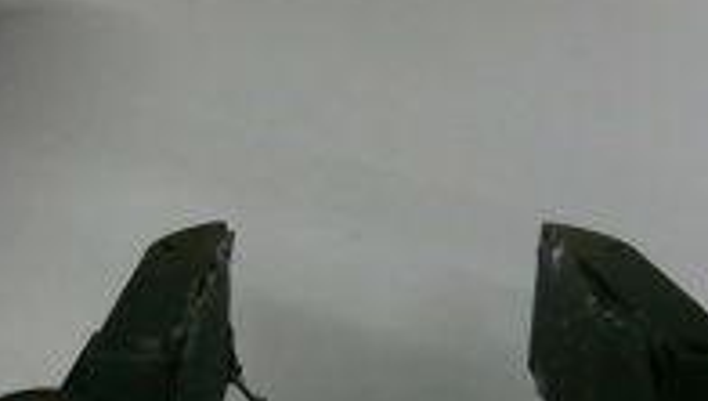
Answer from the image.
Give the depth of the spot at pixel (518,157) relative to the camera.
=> 15.7 cm
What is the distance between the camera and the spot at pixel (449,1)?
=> 18.6 cm
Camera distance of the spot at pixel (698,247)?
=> 14.2 cm
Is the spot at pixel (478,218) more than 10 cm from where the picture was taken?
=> Yep
